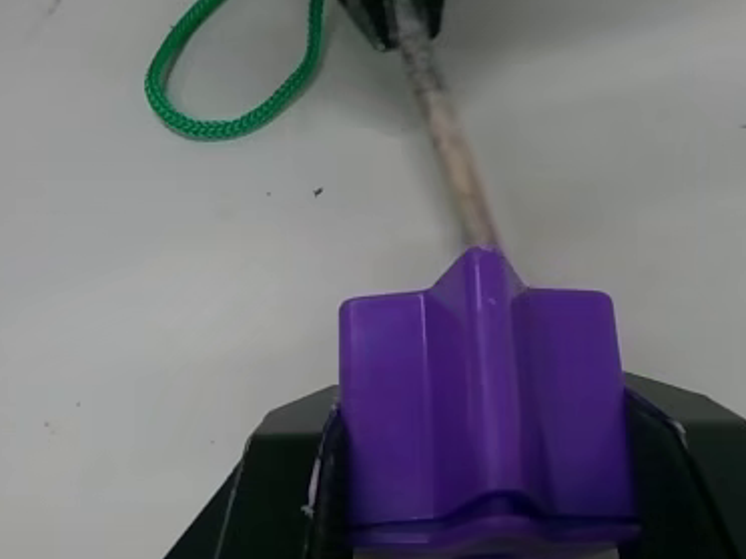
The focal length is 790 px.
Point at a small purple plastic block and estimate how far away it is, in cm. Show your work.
Location: (478, 381)
Edge pixels: (346, 422), (622, 401)
Size in the image = √((622 − 346)² + (422 − 401)²) = 277 px
Real size ≈ 3.0 cm
Distance from the camera = focal length × real size ÷ size in the image = 790 × 3.0 ÷ 277 = 8.6 cm
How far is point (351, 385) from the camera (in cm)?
8.6
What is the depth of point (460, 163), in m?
0.120
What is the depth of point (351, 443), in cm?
8.3
